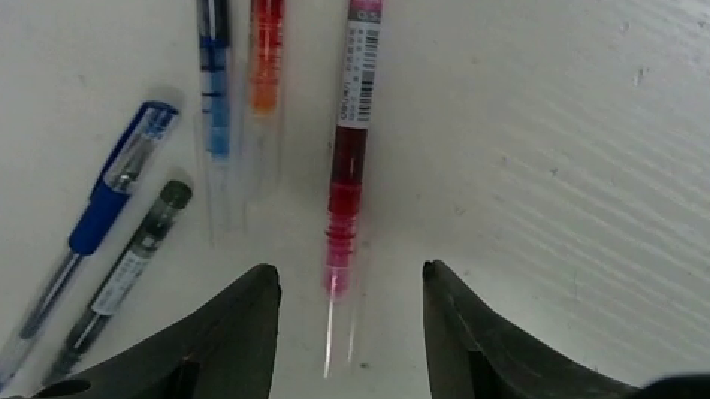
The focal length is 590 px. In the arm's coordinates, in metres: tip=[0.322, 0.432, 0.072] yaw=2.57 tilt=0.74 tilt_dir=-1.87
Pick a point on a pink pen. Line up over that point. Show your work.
Pink pen: at (356, 105)
Spot straight below the gripper: (383, 241)
Error right in the image ≈ -0.006 m
Error up in the image ≈ 0.043 m
Image right, in the arm's axes = (cos(yaw), sin(yaw)) = (cos(2.57), sin(2.57)) = (-0.841, 0.541)
Image up, in the arm's axes = (-sin(yaw), cos(yaw)) = (-0.541, -0.841)
Move = error right × image right + error up × image up = -0.006 × (-0.841, 0.541) + 0.043 × (-0.541, -0.841) = (-0.018, -0.039) m
New position = tip + move = (0.322, 0.432) + (-0.018, -0.039) = (0.304, 0.393) m
Distance to move = √((-0.018)² + (-0.039)²) = 0.043 m
Lined up already (within 0.02 m)? 0.043 ≥ 0.02, so no
